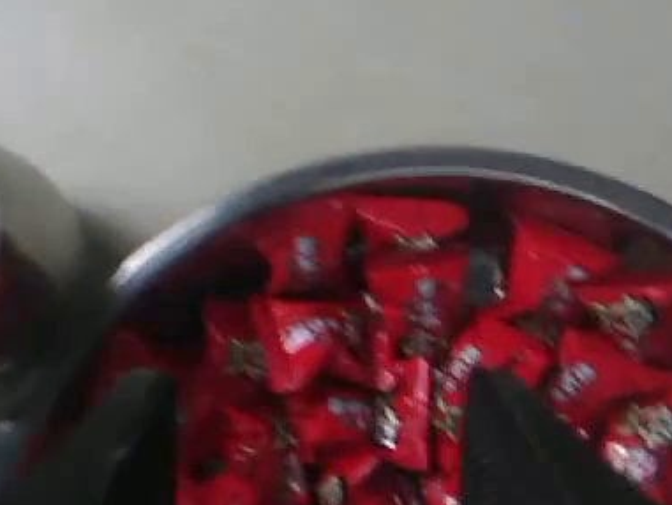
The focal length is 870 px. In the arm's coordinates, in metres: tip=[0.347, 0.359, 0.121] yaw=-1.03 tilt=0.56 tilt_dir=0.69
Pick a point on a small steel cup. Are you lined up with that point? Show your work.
Small steel cup: at (30, 219)
Where the gripper would land: (351, 401)
Gap right in the picture ≈ -0.075 m
Gap up in the picture ≈ 0.042 m
Picture right, in the arm's axes = (cos(yaw), sin(yaw)) = (cos(-1.03), sin(-1.03)) = (0.515, -0.857)
Picture up, in the arm's axes = (-sin(yaw), cos(yaw)) = (0.857, 0.515)
Move = gap right × picture right + gap up × picture up = -0.075 × (0.515, -0.857) + 0.042 × (0.857, 0.515) = (-0.003, 0.086) m
Target = tip + move = (0.347, 0.359) + (-0.003, 0.086) = (0.344, 0.445) m
Distance to move = √((-0.003)² + 0.086²) = 0.086 m
Lined up (within 0.02 m)? 0.086 ≥ 0.02, so no
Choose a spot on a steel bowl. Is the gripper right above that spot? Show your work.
Steel bowl: at (470, 159)
Where the gripper would land: (351, 401)
Gap right in the picture ≈ 0.030 m
Gap up in the picture ≈ 0.062 m
Picture right, in the arm's axes = (cos(yaw), sin(yaw)) = (cos(-1.03), sin(-1.03)) = (0.515, -0.857)
Picture up, in the arm's axes = (-sin(yaw), cos(yaw)) = (0.857, 0.515)
Move = gap right × picture right + gap up × picture up = 0.030 × (0.515, -0.857) + 0.062 × (0.857, 0.515) = (0.069, 0.006) m
Target = tip + move = (0.347, 0.359) + (0.069, 0.006) = (0.416, 0.365) m
Distance to move = √(0.069² + 0.006²) = 0.069 m
Lined up (within 0.02 m)? 0.069 ≥ 0.02, so no
